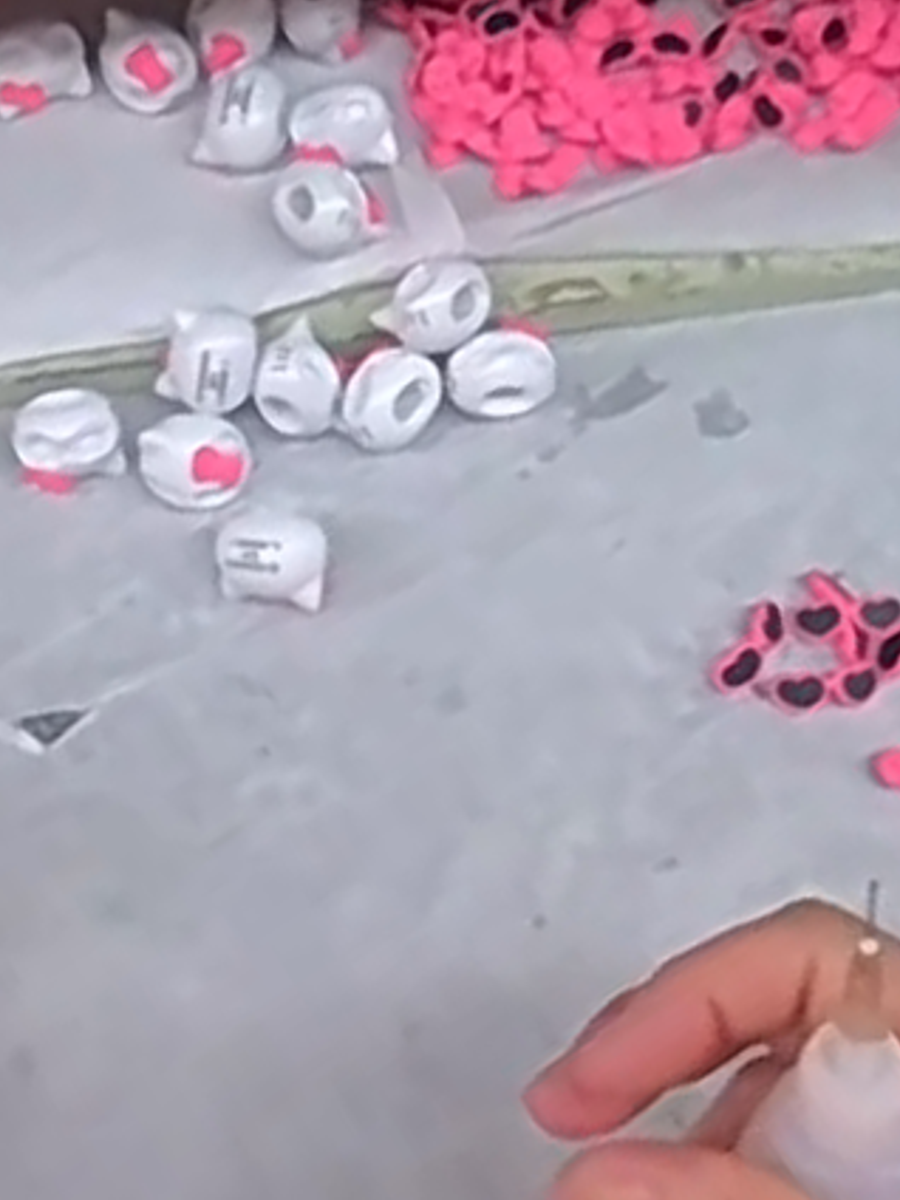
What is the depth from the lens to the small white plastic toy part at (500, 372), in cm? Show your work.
Edge pixels: (444, 372), (557, 372)
Actual size parallel to the image plane ~ 2.7 cm
Size in the image = 557 - 444 = 113 px
Focal length ~ 1840 px
Distance from the camera = focal length * actual size / size in the image = 1840 * 2.7 / 113 = 44.0 cm
